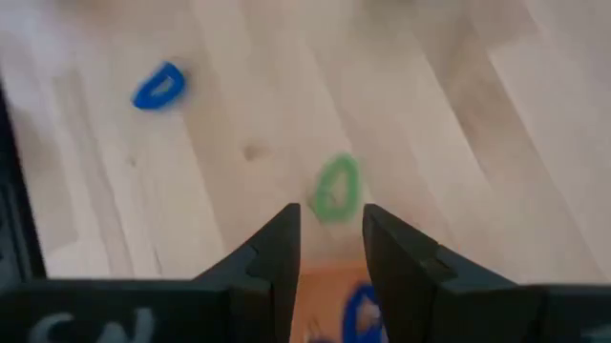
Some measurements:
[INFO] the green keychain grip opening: 41 millimeters
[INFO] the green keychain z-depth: 277 millimeters
